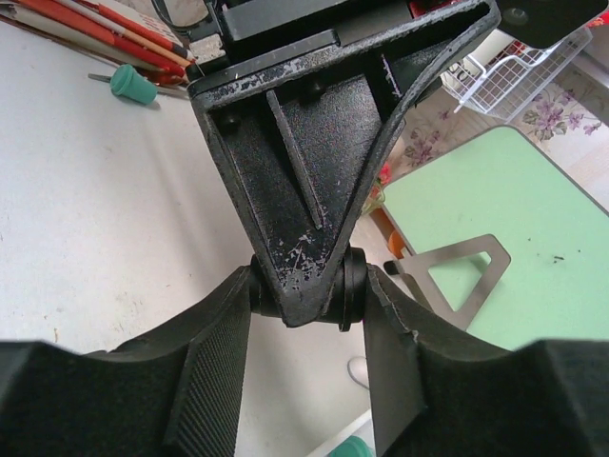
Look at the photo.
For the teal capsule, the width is 3.0 cm.
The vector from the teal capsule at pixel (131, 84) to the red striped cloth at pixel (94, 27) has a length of 10.5 cm.
